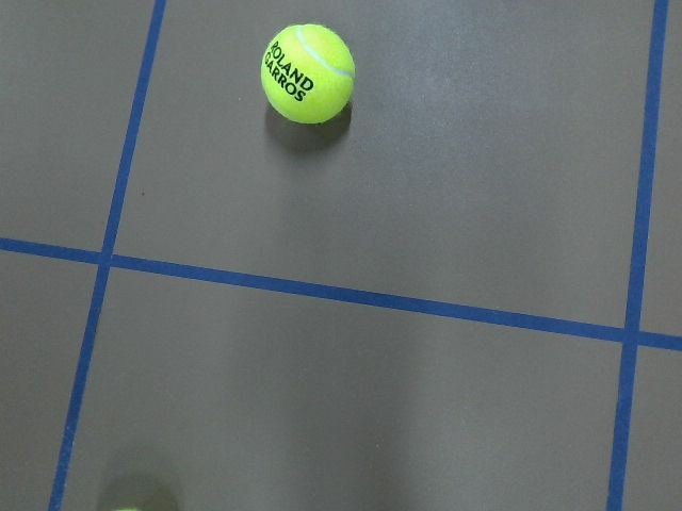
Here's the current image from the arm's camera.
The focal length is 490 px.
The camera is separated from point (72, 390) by 15.4 inches.
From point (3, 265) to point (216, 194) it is 7.5 inches.
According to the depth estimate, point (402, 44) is 15.5 inches from the camera.
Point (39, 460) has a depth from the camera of 15.3 inches.
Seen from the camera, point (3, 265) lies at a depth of 16.1 inches.
